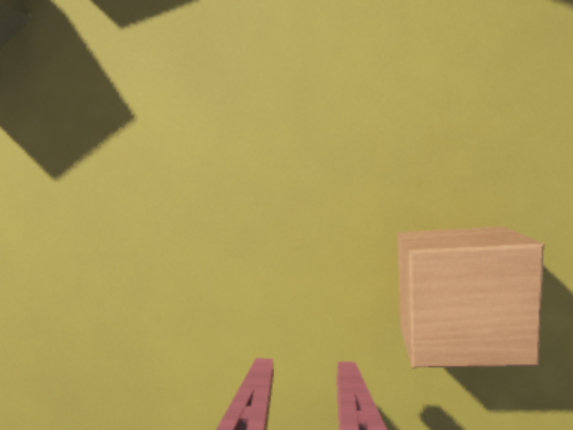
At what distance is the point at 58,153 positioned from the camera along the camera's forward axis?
0.134 metres

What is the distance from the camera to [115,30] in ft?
0.419

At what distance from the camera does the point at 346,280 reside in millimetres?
125

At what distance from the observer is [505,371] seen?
4.77 inches

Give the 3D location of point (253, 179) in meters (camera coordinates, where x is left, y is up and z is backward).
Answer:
(0.009, 0.009, -0.126)

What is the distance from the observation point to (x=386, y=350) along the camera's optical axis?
126 millimetres

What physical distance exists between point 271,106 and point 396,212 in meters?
0.044

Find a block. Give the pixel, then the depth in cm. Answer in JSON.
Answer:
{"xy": [471, 296], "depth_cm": 9.3}

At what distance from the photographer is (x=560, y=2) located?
11.0 cm

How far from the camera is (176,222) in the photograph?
131 mm

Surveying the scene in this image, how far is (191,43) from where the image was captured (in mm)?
125

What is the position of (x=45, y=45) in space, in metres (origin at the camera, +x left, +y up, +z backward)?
(0.066, 0.046, -0.131)
